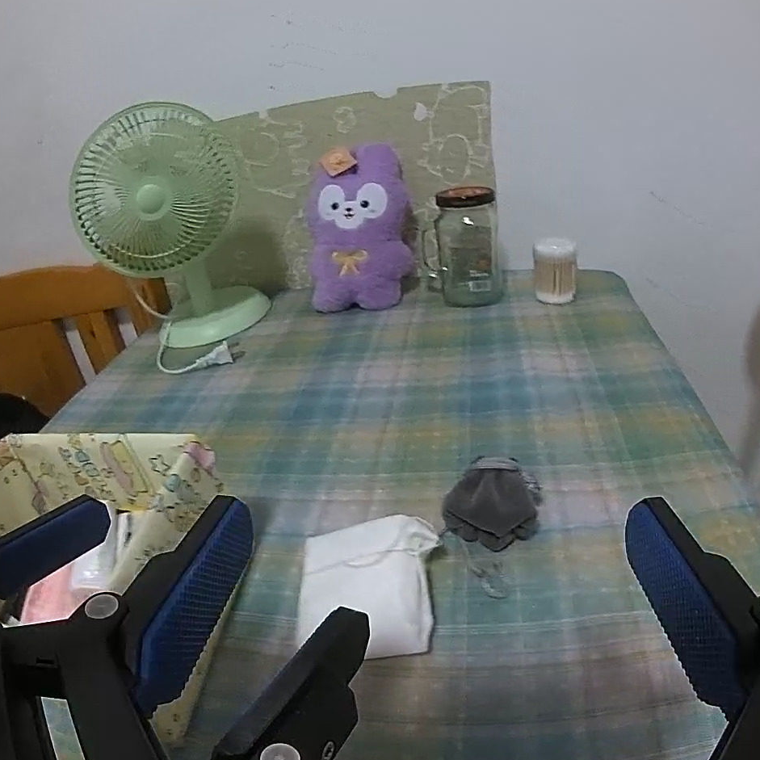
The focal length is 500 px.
The purple plush is the target; the vertical direction the folded white drawstring pouch needs to travel in the image is up.
Carrying the yellow cartoon-print fabric bin located at (77, 455) to the purple plush means a horizontal move to the right in the frame.
To reach the folded white drawstring pouch, the crumpled grey cloth located at (491, 505) would have to move horizontally in the image, toward the left.
